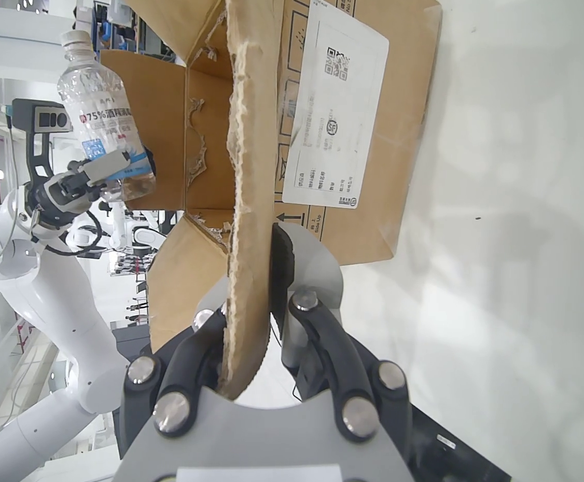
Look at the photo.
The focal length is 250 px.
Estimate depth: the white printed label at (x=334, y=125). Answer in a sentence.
Measured from the camera, the white printed label at (x=334, y=125) is 182 millimeters away.

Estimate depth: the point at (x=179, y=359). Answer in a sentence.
Measured from the camera, the point at (x=179, y=359) is 67 millimeters away.

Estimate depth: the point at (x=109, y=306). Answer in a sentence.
Measured from the camera, the point at (x=109, y=306) is 5919 millimeters away.

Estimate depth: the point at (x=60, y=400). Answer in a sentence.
Measured from the camera, the point at (x=60, y=400) is 372 millimeters away.

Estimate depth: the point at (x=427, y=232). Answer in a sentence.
Measured from the camera, the point at (x=427, y=232) is 238 millimeters away.

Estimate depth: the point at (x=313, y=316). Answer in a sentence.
Measured from the camera, the point at (x=313, y=316) is 82 millimeters away.

